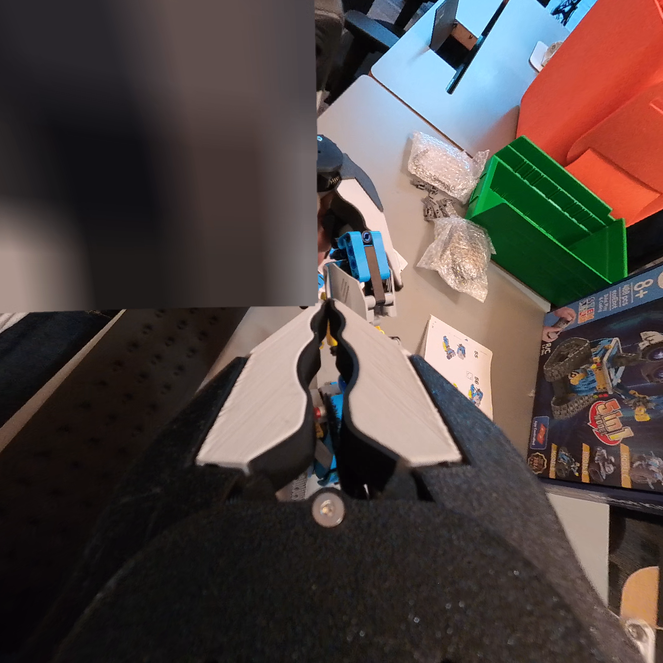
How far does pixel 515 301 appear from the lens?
534mm

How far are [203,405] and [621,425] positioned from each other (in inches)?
18.65

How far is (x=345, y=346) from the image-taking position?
10.1cm

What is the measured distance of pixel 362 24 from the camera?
2.575 feet

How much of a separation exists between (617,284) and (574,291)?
79 mm

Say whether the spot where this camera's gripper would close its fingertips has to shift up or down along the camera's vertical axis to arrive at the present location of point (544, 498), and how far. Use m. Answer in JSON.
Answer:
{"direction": "down", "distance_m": 0.049}

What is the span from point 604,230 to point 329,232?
68.2 centimetres

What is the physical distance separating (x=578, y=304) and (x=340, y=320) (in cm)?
57.1

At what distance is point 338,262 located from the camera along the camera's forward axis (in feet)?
0.606

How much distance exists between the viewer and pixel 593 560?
41.3 cm

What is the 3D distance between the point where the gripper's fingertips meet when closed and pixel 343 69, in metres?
1.117

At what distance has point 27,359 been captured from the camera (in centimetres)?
30.0

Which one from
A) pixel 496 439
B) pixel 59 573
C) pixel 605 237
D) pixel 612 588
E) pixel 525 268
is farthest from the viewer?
pixel 612 588

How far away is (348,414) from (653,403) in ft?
1.454

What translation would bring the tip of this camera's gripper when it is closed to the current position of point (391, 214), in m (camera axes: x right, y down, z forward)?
(0.107, -0.192, 0.340)

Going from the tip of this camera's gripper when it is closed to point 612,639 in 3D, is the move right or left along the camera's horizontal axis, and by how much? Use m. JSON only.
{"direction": "right", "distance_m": 0.042}

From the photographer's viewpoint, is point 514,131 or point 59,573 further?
point 514,131

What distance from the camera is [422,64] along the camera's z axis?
68.0cm

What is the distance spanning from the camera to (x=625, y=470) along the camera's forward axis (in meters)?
0.311

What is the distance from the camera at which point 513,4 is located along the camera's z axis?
104.0 cm

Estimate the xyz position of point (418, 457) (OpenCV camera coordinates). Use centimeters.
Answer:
(2.0, 2.9, 6.4)

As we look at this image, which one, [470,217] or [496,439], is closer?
[496,439]

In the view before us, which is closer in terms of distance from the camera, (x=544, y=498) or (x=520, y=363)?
(x=544, y=498)

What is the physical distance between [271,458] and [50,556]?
29.3 cm

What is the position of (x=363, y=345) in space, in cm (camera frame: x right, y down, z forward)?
(1.1, 0.5, 10.1)

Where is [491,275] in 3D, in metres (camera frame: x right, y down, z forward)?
(0.307, -0.108, 0.534)

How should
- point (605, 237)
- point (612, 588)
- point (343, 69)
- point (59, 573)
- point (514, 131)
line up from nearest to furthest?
point (59, 573), point (605, 237), point (514, 131), point (343, 69), point (612, 588)
